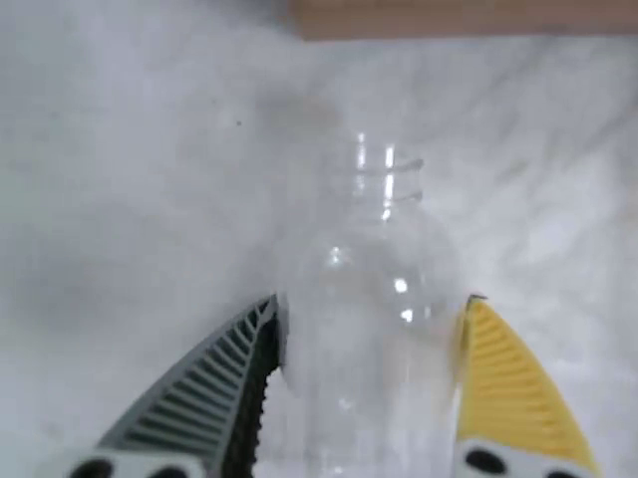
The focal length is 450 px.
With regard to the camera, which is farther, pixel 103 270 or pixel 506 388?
pixel 103 270

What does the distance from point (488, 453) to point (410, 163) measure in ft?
0.227

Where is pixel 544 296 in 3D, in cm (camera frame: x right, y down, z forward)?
(6.3, 1.5, 12.7)

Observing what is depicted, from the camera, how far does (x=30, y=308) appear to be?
0.130 m

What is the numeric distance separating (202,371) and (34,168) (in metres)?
0.072

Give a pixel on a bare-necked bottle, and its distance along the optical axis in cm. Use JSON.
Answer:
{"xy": [370, 240], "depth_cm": 11.6}

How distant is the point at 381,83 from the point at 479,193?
0.126 ft

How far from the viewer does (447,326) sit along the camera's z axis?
4.80 inches

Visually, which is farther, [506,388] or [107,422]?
[107,422]

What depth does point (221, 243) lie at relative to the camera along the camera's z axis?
12.3 centimetres

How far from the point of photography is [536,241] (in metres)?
0.122

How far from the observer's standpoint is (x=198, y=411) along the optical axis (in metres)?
0.087

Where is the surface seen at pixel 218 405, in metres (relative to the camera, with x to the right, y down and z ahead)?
(-0.020, 0.032, 0.089)

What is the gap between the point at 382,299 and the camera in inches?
4.64

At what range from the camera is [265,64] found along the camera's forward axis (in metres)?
0.110

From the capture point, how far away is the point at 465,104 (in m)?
0.112
